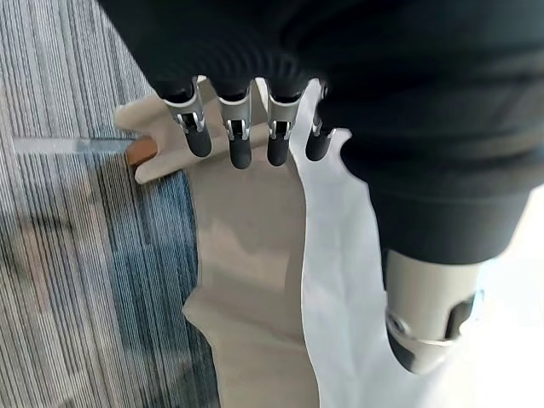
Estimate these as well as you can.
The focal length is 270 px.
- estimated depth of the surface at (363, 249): 19.1 centimeters.
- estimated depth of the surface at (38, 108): 42.3 centimeters.
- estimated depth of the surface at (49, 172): 42.4 centimeters.
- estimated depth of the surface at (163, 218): 52.2 centimeters.
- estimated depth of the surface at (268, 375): 29.0 centimeters.
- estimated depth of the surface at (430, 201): 6.1 centimeters.
